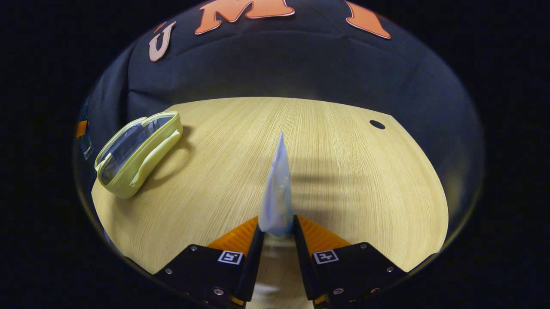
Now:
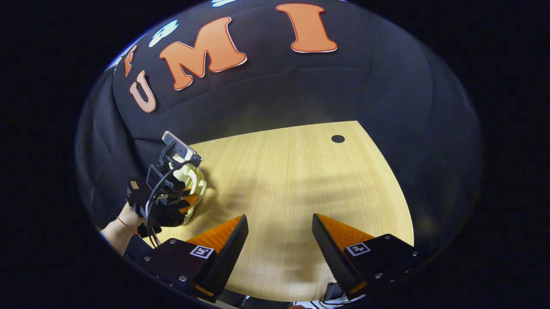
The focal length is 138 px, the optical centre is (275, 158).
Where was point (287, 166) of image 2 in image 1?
[316, 139]
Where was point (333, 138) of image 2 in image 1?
[372, 122]
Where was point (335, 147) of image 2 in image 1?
[376, 131]
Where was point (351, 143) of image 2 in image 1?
[393, 133]
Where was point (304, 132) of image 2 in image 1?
[335, 109]
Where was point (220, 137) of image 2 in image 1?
[223, 97]
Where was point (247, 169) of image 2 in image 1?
[252, 133]
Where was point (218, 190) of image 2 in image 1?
[197, 156]
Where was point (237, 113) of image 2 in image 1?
[256, 68]
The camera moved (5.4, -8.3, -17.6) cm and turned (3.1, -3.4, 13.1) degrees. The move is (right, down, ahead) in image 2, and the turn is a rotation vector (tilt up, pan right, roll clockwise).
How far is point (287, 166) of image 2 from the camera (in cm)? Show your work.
Match in image 1: (316, 139)
Lens distortion: small
Without the rotation = (316, 139) rotated by (-3.1, 3.4, -13.1) degrees = (320, 136)
Shift in x = 320 - 287 = 33 px
Pixels from centre = 320 - 275 = 45 px
Depth = (focal length * move right - pixels from centre * move ahead) / shift = (138 * 5.4 - 45 * (-17.6)) / 33 = (745.2 - (-792)) / 33 = 1537.2 / 33 = 46.6 cm
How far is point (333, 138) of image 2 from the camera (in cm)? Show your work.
Match in image 1: (372, 122)
Lens distortion: too large to triangulate
Depth by eye: about 51.3 cm
